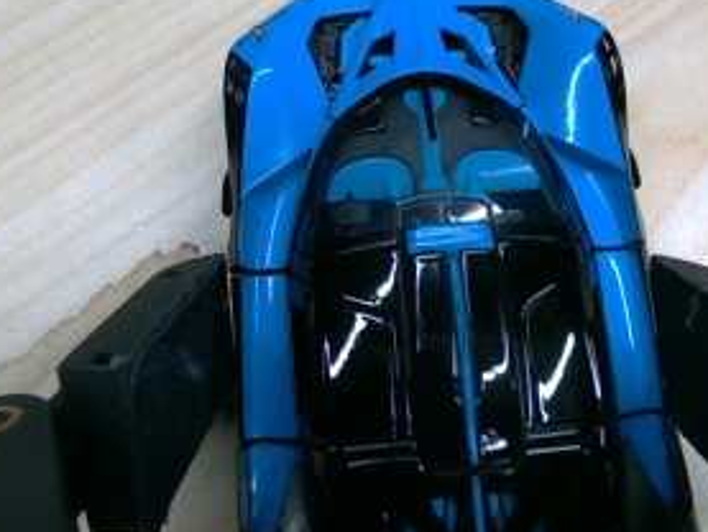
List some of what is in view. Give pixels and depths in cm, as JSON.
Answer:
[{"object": "car", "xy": [446, 290], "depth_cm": 7.4}]

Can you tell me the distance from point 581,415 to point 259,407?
4.3 centimetres

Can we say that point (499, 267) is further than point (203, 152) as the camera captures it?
No

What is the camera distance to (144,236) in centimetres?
11.6

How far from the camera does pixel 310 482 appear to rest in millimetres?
74

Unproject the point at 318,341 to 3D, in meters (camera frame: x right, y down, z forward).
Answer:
(-0.005, 0.010, 0.077)

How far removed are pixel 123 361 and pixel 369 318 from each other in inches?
1.20

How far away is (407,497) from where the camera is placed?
0.233 feet

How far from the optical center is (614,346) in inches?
2.91

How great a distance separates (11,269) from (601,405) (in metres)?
0.113

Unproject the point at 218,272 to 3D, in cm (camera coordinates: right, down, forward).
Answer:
(-2.1, 0.1, 8.8)

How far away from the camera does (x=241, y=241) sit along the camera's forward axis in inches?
3.20

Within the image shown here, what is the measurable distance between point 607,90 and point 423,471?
6.0cm

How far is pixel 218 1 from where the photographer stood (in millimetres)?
127

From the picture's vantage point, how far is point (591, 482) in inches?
2.77

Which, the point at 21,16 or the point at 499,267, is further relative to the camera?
the point at 21,16

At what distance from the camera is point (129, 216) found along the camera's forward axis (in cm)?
11.7

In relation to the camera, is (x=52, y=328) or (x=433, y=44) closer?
(x=433, y=44)
